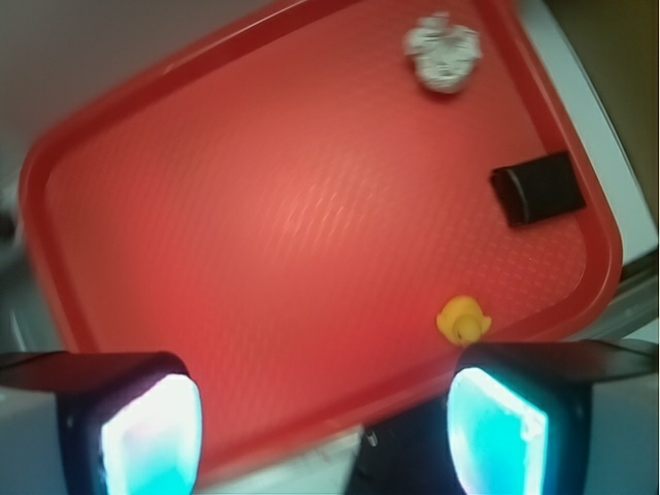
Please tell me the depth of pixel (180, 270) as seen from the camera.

About 262 mm.

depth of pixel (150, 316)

About 265 mm.

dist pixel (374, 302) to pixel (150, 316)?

About 176 mm.

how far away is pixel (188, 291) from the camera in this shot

About 262 mm.

